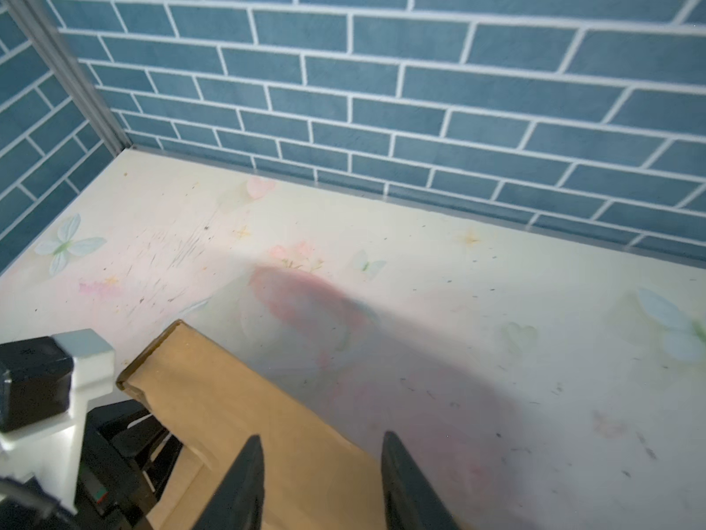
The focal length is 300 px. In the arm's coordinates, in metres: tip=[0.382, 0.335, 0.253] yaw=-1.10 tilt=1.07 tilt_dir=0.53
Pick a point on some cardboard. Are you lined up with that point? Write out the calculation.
Cardboard: at (215, 403)
Where the gripper would land if lowered vertically: (341, 480)
Gap right in the image ≈ -0.069 m
Gap up in the image ≈ 0.030 m
Image right, in the arm's axes = (cos(yaw), sin(yaw)) = (cos(-1.10), sin(-1.10)) = (0.454, -0.891)
Image up, in the arm's axes = (-sin(yaw), cos(yaw)) = (0.891, 0.454)
Move = gap right × image right + gap up × image up = -0.069 × (0.454, -0.891) + 0.030 × (0.891, 0.454) = (-0.005, 0.075) m
Goal = tip + move = (0.382, 0.335) + (-0.005, 0.075) = (0.377, 0.410) m
Length of the move = √((-0.005)² + 0.075²) = 0.075 m
Lined up (within 0.02 m)? 0.075 ≥ 0.02, so no
